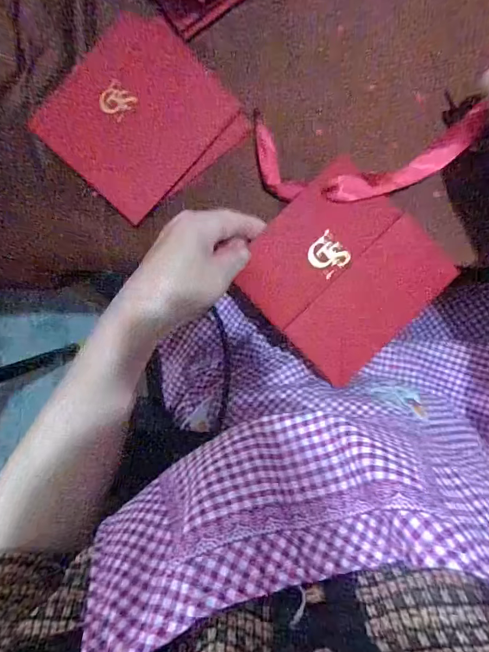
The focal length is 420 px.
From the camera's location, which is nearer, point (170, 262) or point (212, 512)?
point (212, 512)

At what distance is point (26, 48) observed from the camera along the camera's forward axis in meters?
0.395

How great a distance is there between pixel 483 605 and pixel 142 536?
16.0 centimetres

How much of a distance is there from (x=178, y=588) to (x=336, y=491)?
3.62 inches

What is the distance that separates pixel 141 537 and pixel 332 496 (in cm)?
10.0

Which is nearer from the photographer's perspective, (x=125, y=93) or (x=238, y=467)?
(x=238, y=467)

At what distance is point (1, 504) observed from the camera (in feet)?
0.901

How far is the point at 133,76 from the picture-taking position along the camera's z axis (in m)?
0.373

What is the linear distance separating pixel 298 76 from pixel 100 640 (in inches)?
16.44

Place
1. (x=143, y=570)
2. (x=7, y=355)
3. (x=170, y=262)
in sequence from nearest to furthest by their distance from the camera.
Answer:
(x=143, y=570)
(x=170, y=262)
(x=7, y=355)

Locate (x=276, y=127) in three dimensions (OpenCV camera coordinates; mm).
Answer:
(28, -175, 367)

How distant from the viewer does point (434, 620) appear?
6.83 inches

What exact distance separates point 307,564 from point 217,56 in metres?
0.398

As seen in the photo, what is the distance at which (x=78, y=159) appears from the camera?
14.72 inches

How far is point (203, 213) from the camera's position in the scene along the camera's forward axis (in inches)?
11.49

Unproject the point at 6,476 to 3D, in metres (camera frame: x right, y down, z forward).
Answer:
(-0.159, 0.101, 0.278)

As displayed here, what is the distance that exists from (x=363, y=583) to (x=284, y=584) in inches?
1.53

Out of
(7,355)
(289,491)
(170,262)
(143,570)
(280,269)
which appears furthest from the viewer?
(7,355)

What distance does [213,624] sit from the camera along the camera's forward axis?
0.164 m

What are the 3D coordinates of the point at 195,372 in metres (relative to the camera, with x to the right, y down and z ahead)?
(-0.048, 0.046, 0.408)

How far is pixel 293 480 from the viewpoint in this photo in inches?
8.85

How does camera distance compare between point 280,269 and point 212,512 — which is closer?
point 212,512

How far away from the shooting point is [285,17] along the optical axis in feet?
1.228
